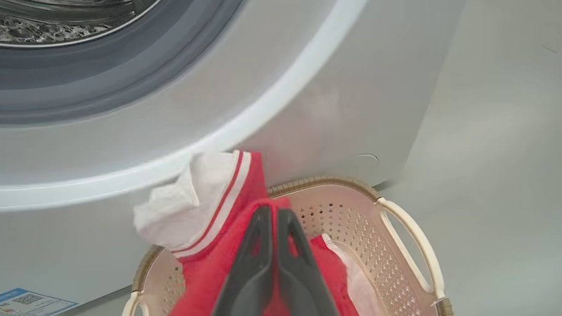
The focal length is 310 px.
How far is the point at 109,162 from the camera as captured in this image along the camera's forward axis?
25.9cm

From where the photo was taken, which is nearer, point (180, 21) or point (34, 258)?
point (180, 21)

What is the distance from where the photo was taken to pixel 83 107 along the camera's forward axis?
0.221 meters

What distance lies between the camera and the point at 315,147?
34.2 cm

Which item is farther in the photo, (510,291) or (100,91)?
(510,291)

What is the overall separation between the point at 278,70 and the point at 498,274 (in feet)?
1.553

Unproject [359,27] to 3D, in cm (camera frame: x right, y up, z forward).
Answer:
(6.0, 9.9, 24.2)

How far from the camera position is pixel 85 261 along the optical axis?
33.2 centimetres

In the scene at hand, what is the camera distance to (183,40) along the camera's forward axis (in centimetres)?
21.5

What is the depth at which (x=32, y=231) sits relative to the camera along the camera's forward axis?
0.885ft

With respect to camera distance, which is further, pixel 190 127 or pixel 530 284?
pixel 530 284

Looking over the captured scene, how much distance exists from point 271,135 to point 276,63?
2.83 inches

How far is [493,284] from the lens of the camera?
0.455m

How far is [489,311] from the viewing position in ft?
1.407

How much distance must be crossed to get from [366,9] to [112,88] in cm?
19.2

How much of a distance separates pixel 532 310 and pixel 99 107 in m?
0.607

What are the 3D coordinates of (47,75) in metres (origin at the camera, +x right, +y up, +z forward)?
(-0.151, 0.054, 0.194)
